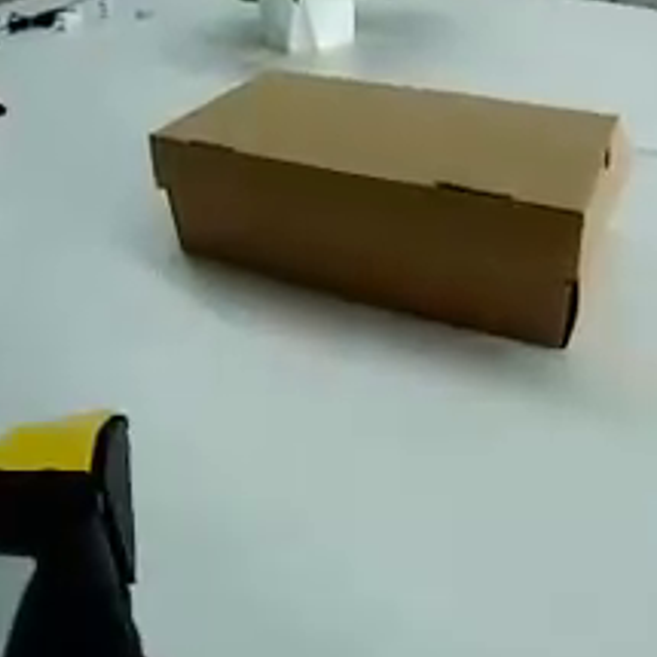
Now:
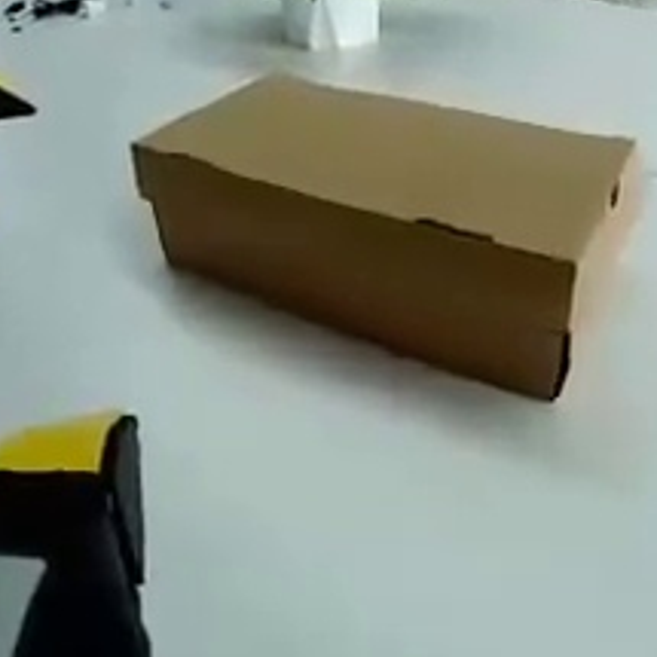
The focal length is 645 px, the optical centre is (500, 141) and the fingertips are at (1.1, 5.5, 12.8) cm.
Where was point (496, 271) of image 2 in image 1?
[509, 229]
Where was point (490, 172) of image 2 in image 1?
[496, 143]
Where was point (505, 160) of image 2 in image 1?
[507, 133]
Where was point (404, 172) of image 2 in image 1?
[419, 145]
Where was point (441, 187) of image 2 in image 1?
[454, 157]
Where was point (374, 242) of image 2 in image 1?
[391, 212]
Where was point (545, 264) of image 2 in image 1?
[559, 216]
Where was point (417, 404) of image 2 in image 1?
[432, 362]
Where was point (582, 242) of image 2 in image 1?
[585, 199]
